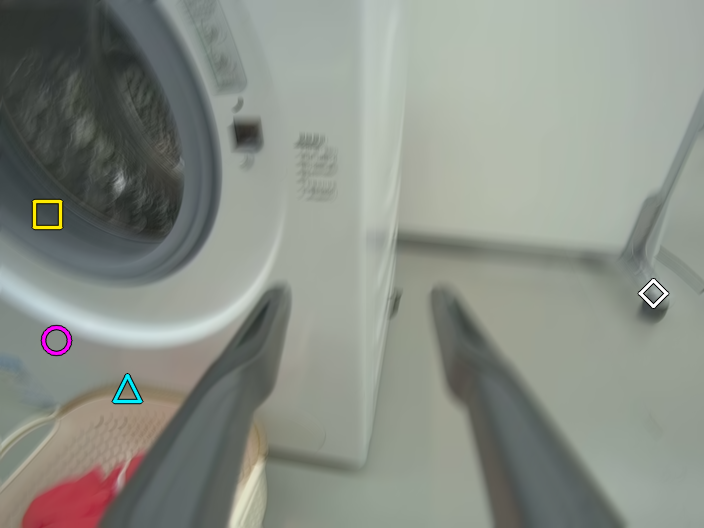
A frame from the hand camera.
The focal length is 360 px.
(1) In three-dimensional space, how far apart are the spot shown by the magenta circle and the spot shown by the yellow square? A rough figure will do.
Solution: The vector from the spot shown by the magenta circle to the spot shown by the yellow square has a length of 16 cm.
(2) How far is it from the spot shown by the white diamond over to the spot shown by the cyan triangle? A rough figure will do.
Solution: The spot shown by the white diamond and the spot shown by the cyan triangle sit about 96 cm from each other.
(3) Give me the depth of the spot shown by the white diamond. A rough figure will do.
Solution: Measured from the camera, the spot shown by the white diamond is 75 cm away.
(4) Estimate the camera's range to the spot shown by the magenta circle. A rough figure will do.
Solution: Relative to the camera, the spot shown by the magenta circle sits at a depth of 42 cm.
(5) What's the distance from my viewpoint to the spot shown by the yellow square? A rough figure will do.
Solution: Measured from the camera, the spot shown by the yellow square is 39 cm away.
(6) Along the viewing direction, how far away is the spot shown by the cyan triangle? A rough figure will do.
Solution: The spot shown by the cyan triangle has a depth from the camera of 44 cm.
